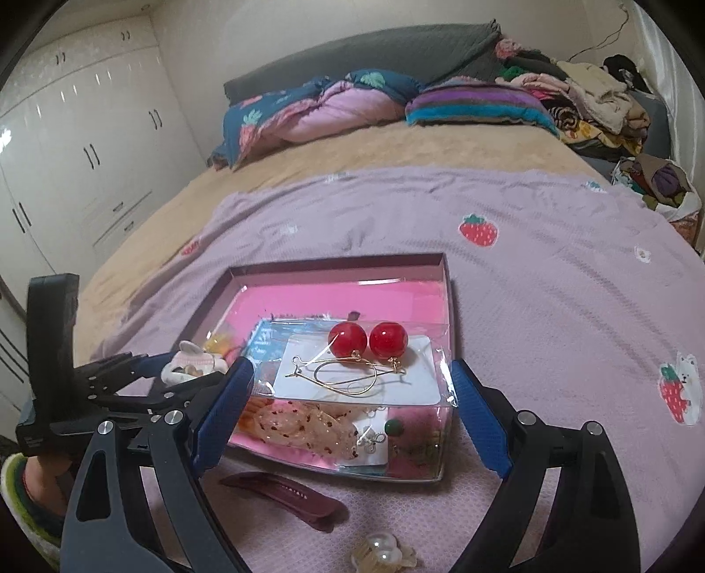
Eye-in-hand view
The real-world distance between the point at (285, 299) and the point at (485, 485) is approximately 30.1 cm.
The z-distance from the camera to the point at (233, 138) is 110.9 cm.
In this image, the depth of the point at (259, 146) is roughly 113.1 cm.
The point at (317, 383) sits 11.4 cm from the camera.
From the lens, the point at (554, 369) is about 18.0 cm away.
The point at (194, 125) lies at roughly 208.7 cm from the camera.
